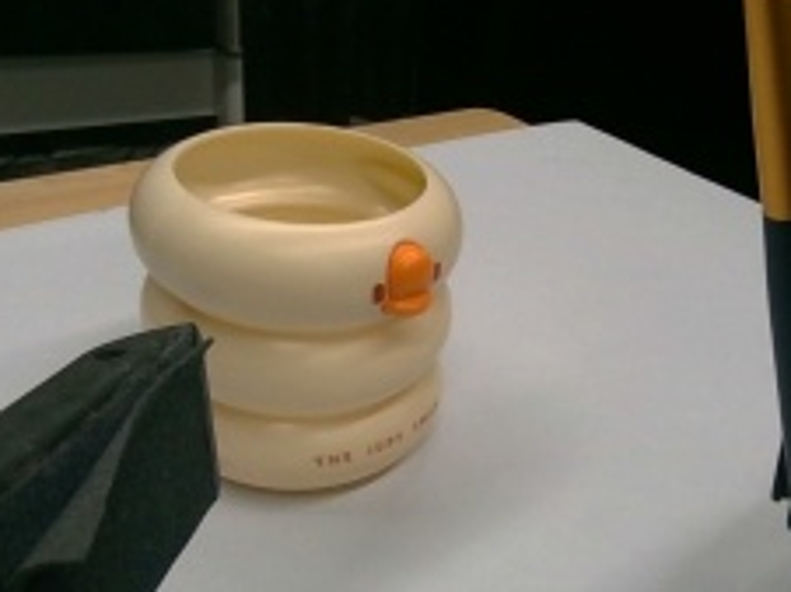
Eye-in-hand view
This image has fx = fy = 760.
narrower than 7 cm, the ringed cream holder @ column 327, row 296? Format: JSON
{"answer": false}
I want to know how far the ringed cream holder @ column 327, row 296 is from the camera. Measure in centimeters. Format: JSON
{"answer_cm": 21.2}
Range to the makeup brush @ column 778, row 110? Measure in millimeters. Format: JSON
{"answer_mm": 108}
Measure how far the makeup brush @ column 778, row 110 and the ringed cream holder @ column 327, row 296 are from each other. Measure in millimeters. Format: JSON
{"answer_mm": 138}
